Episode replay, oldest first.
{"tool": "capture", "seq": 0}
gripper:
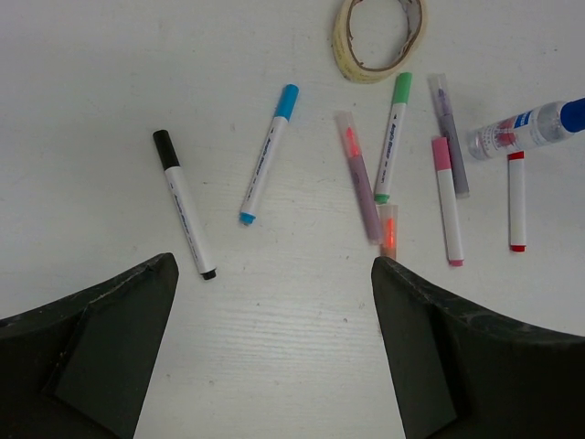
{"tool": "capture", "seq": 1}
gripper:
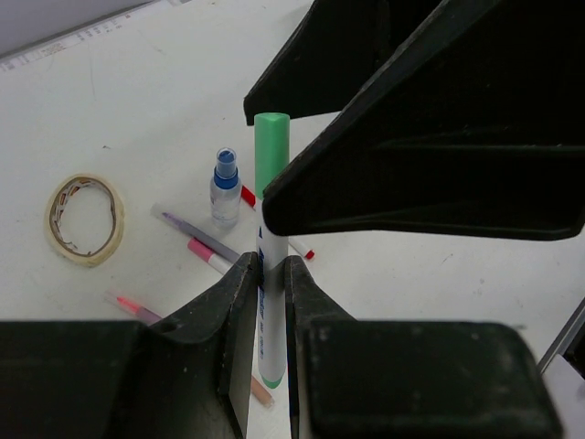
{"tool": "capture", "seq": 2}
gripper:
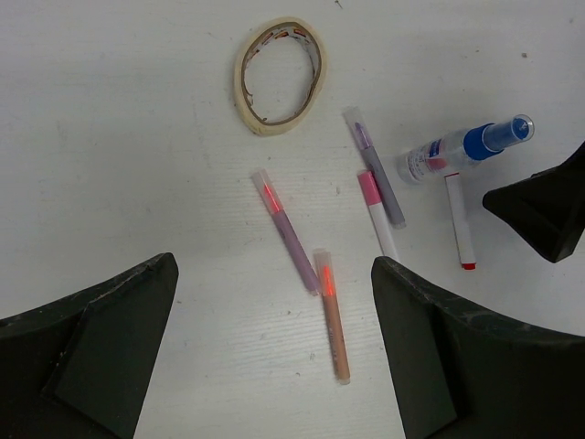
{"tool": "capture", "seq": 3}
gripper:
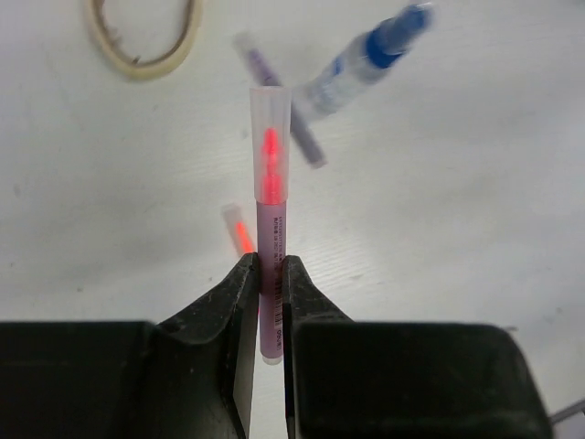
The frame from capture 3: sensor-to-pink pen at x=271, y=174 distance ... 123 millimetres
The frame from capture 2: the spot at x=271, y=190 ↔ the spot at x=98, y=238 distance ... 149 millimetres
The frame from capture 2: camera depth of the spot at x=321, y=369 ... 321 millimetres
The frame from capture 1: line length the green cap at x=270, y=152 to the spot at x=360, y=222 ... 42 millimetres
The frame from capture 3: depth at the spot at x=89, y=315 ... 264 millimetres
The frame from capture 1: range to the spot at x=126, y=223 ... 405 millimetres
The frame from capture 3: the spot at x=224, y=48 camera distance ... 280 millimetres
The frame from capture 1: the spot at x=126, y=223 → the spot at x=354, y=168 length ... 373 millimetres
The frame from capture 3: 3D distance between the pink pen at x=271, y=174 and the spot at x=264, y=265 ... 37 millimetres
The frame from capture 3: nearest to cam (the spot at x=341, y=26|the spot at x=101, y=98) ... the spot at x=101, y=98
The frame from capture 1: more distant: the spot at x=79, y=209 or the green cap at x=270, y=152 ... the spot at x=79, y=209
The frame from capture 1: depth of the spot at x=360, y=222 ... 98 millimetres
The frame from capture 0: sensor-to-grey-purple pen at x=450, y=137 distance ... 337 millimetres
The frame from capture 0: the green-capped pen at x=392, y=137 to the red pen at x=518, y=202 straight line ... 153 millimetres
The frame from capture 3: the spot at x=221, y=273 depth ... 286 millimetres
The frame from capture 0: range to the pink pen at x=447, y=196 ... 336 millimetres
